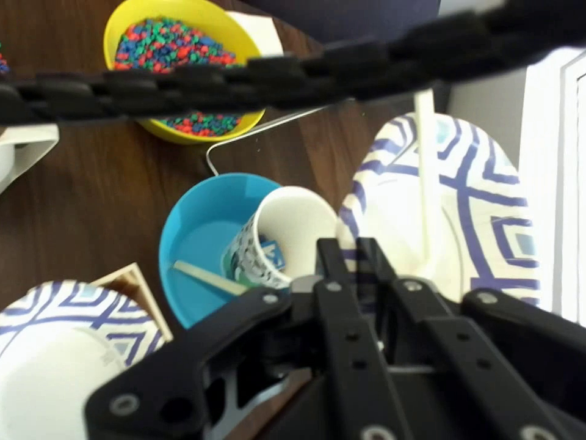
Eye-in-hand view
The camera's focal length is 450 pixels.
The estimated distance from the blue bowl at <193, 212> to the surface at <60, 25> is 25.4 cm.
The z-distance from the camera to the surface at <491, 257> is 21.5 cm.
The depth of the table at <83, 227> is 40.5 cm.
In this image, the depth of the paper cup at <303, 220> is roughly 42.9 cm.
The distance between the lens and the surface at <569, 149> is 143.6 cm.
